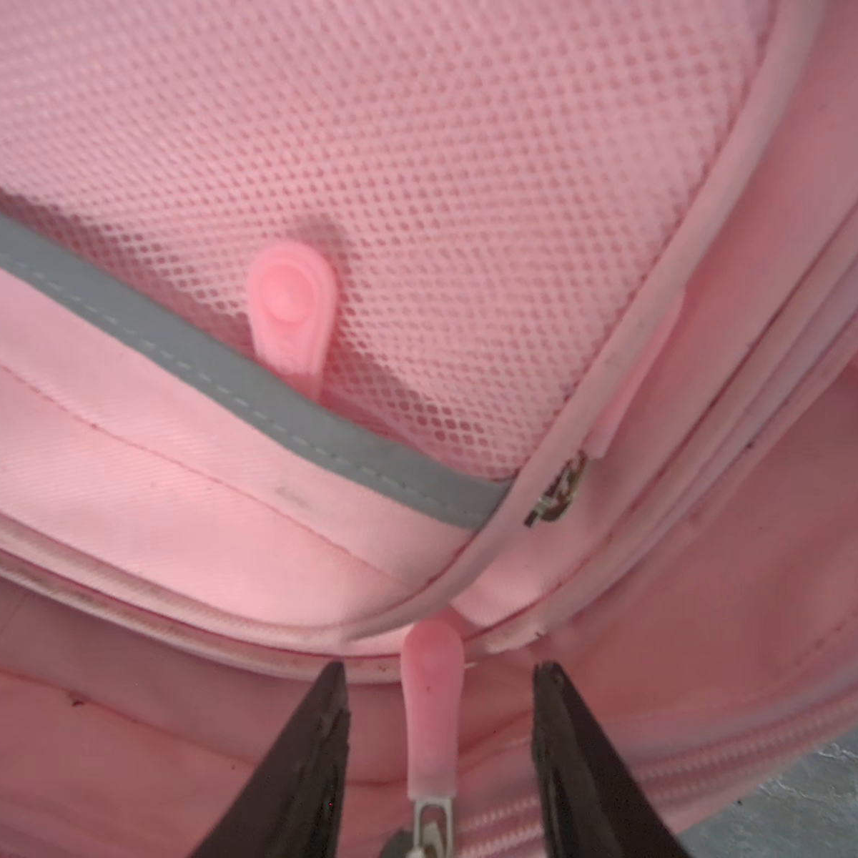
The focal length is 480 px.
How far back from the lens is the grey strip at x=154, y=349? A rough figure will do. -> 8 centimetres
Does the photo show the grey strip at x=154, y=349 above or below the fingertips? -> above
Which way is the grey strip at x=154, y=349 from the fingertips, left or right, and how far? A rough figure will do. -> 5 centimetres to the left
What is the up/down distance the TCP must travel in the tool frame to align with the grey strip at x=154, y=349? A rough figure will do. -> 6 centimetres up
